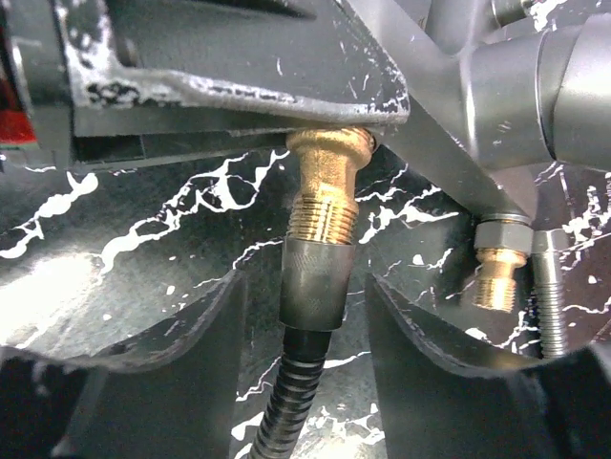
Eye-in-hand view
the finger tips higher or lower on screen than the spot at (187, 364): higher
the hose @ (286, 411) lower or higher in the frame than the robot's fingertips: lower
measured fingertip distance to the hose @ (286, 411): 5.0 centimeters
